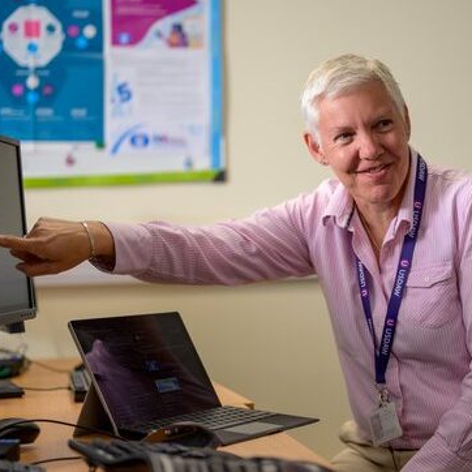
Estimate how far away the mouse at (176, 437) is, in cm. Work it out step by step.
Edge pixels: (143, 437), (220, 445)
Actual size ~ 12.5 cm
Apparent size = sqrt((220 - 143)**2 + (445 - 437)**2) = 77 px
Focal length ~ 940 px
Depth = focal length * actual size / apparent size = 940 * 12.5 / 77 = 152.6 cm
